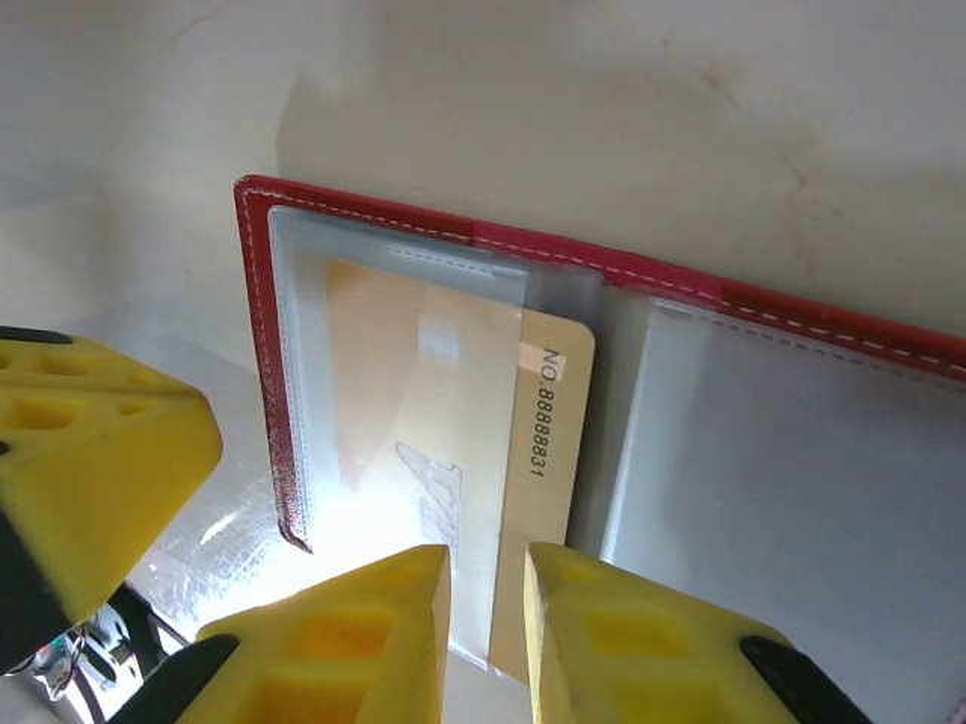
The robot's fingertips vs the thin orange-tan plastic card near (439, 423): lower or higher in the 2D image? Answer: lower
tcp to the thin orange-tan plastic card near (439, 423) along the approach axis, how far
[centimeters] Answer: 3.0 cm
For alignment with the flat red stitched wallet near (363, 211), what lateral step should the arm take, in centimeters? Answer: 2.5 cm left
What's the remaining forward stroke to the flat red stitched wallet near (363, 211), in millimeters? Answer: 47 mm
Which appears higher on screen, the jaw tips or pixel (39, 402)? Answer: pixel (39, 402)
